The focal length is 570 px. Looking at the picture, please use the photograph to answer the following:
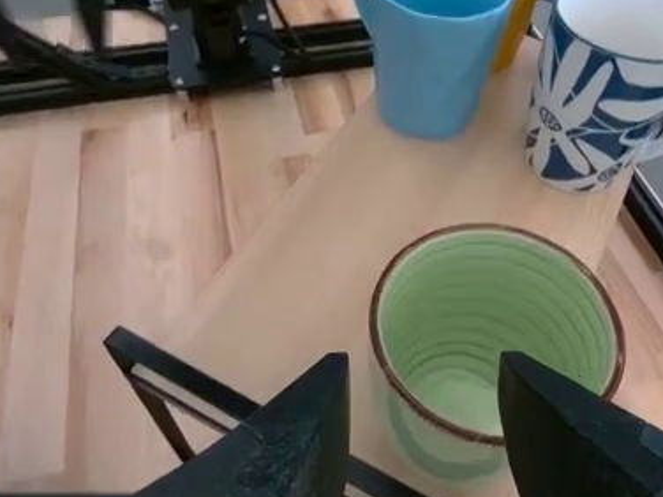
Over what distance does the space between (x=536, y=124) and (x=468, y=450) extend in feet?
0.803

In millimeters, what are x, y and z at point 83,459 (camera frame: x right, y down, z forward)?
(-180, 154, 424)

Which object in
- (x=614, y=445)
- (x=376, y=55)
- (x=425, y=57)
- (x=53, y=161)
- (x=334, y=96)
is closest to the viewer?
(x=614, y=445)

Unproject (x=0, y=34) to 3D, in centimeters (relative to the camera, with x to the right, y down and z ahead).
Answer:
(-31.8, -20.7, 58.7)

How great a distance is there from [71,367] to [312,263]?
9.90 inches

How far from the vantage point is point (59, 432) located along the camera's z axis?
43.7cm

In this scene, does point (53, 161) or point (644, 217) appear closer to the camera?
point (644, 217)

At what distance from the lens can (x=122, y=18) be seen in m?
0.770

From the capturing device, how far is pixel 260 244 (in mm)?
351

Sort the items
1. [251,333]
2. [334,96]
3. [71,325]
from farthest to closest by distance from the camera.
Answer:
[334,96], [71,325], [251,333]

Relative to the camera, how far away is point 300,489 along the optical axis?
6.3cm

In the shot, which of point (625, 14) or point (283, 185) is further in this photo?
point (283, 185)

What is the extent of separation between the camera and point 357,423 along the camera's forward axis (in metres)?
0.280

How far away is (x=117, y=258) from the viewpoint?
1.758 ft

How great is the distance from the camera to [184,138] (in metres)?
0.630

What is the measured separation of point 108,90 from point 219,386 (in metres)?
0.504

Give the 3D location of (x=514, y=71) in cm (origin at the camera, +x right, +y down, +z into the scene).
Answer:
(14.7, -14.2, 45.5)

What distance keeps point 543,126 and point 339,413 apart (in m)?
0.313

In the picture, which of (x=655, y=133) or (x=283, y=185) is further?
(x=283, y=185)

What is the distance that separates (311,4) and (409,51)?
481mm

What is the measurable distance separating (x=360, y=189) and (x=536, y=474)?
0.303 m

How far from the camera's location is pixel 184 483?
0.061 metres

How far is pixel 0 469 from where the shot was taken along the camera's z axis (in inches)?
16.61
